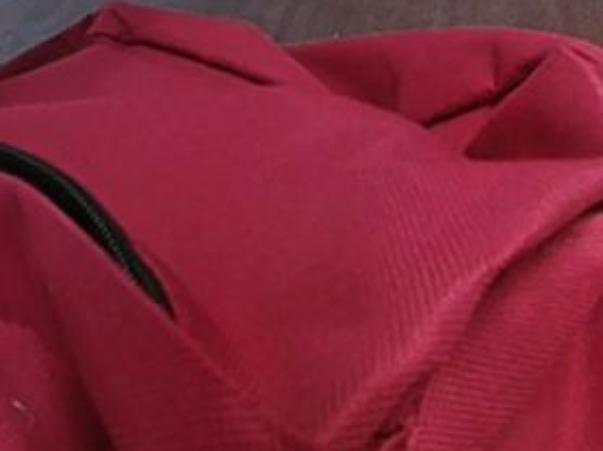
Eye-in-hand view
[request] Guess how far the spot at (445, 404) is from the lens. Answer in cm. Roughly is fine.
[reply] Approximately 10 centimetres.
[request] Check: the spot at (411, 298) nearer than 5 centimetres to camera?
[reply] no
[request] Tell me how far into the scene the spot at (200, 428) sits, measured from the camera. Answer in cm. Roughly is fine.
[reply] It's 8 centimetres away.
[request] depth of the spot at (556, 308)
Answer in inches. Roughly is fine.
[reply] Its depth is about 4 inches.
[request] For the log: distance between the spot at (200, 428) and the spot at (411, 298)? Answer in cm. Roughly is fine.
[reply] Straight line: 4 centimetres.
